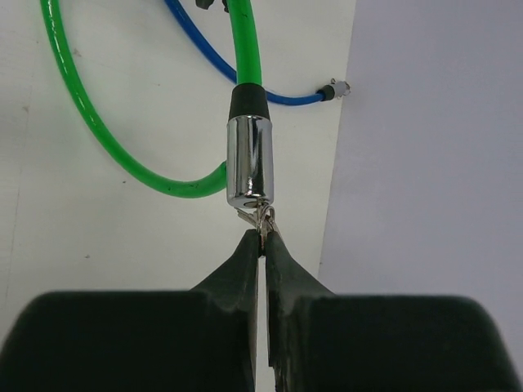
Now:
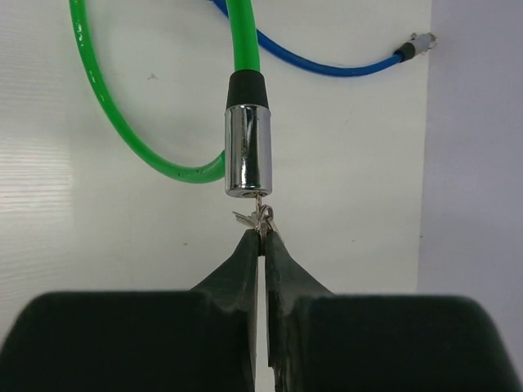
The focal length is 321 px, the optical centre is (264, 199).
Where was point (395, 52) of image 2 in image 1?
[317, 91]
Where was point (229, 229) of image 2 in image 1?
[142, 244]
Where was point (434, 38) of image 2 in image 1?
[348, 87]
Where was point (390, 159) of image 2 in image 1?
[303, 188]
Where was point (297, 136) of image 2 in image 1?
[226, 152]
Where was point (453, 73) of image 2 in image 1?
[360, 121]
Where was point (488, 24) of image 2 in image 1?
[390, 87]
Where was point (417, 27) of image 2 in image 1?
[334, 74]
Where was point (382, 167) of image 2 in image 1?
[296, 194]
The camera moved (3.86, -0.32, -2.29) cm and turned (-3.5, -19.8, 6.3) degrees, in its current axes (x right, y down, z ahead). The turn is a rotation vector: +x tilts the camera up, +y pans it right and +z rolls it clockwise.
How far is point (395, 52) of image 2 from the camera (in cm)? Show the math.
Match in image 1: (317, 91)
Lens distortion: small
With the camera's turn undone = (317, 91) rotated by (3.5, 19.8, -6.3) degrees = (430, 41)
Parallax in x = 430 - 395 = 35 px
Pixels from centre = 430 - 264 = 166 px
Depth = (focal length × move right - pixels from centre × move ahead) / parallax = (321 × 3.86 - 166 × (-2.29)) / 35 = (1239.06 - (-380.14)) / 35 = 1619.2 / 35 = 46.3 cm
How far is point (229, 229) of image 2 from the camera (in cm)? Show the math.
Match in image 1: (142, 244)
Lens distortion: small
With the camera's turn undone = (142, 244) rotated by (3.5, 19.8, -6.3) degrees = (263, 228)
Parallax in x = 263 - 229 = 34 px
Pixels from centre = 263 - 264 = -1 px
Depth = (focal length × move right - pixels from centre × move ahead) / parallax = (321 × 3.86 - (-1) × (-2.29)) / 34 = (1239.06 - 2.29) / 34 = 1236.77 / 34 = 36.4 cm
